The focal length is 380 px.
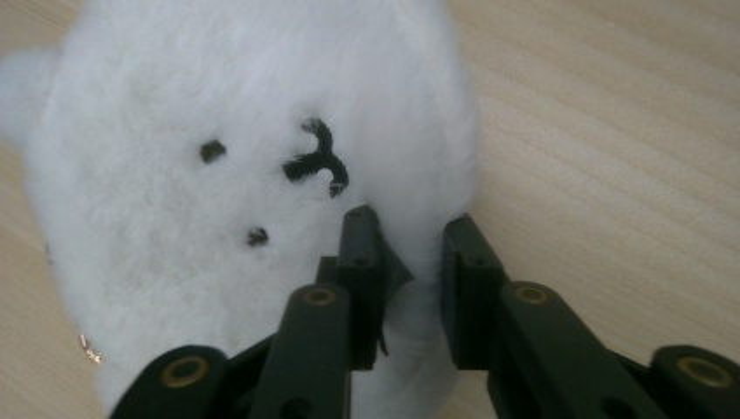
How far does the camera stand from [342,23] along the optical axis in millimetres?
98

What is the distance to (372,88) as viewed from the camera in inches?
3.77

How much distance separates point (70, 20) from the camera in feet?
0.407

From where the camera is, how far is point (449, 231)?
8.7cm

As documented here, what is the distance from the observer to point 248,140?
11.0 centimetres

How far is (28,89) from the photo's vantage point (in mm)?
125

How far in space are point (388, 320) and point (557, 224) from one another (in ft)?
0.198

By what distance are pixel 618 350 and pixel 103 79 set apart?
0.591 ft

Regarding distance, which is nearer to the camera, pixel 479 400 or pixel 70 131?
pixel 479 400

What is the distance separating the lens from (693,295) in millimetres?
109

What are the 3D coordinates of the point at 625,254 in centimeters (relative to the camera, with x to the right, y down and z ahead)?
(7.6, 1.3, 11.1)

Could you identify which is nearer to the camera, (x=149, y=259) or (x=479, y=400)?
(x=479, y=400)

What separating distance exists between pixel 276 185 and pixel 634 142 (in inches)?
4.11

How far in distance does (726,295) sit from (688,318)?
1.2cm

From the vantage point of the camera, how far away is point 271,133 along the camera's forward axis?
0.108 meters

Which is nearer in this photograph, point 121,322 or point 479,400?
point 479,400

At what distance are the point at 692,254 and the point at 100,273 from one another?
0.184 metres

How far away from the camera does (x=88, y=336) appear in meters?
0.129

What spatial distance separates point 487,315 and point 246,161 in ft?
0.256

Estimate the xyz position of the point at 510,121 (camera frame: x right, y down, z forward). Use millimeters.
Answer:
(43, -27, 115)

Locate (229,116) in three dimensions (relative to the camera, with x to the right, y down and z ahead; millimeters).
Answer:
(-41, -27, 112)
